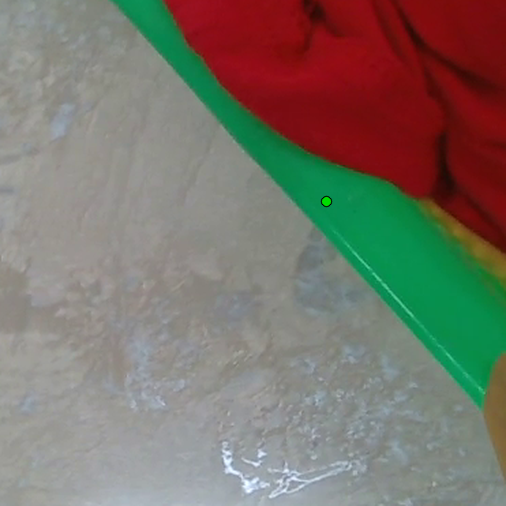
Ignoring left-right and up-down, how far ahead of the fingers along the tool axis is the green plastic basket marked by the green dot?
0.9 inches

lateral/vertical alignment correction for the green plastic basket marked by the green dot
Right by 0.8 inches and up by 0.9 inches

